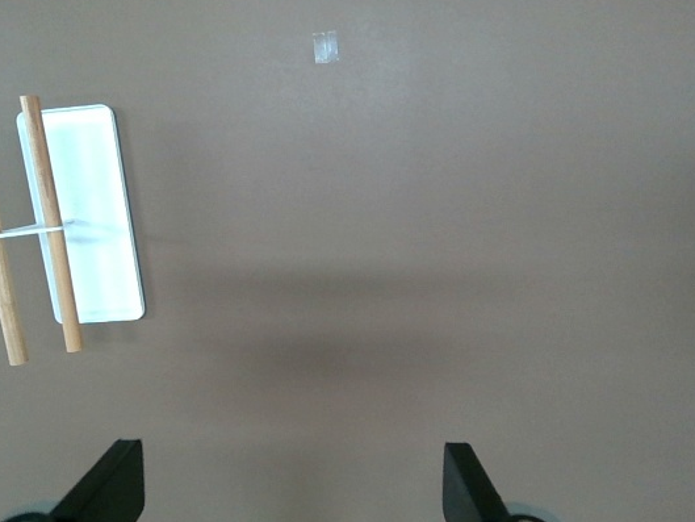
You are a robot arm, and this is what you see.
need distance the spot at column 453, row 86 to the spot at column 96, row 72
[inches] Somewhere around 14.9 in.
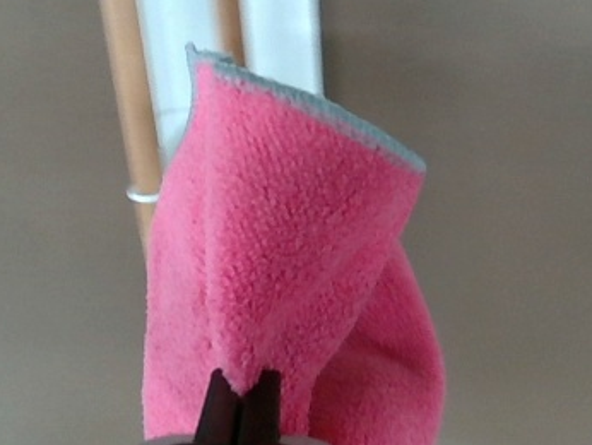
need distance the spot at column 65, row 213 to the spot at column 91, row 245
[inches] Somewhere around 1.2 in.
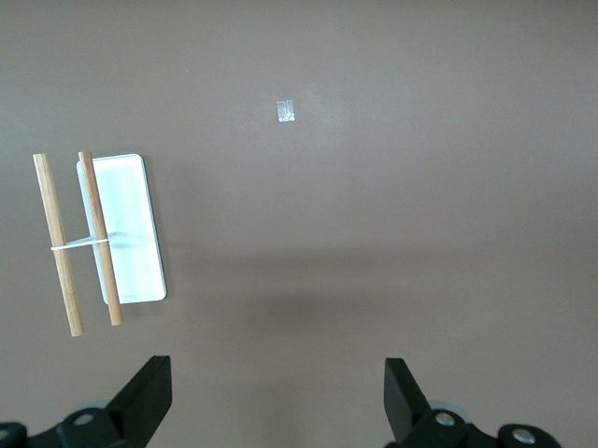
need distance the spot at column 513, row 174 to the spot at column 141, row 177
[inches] Somewhere around 22.8 in.
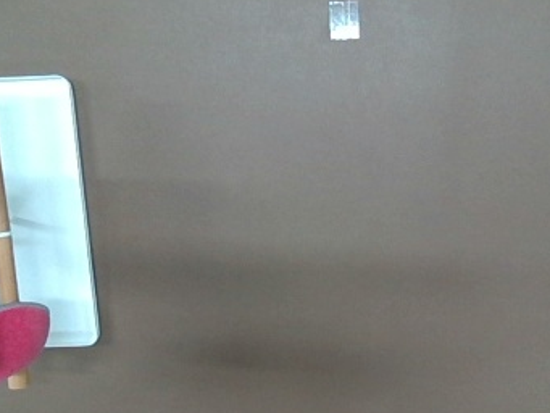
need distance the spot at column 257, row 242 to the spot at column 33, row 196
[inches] Somewhere around 8.0 in.
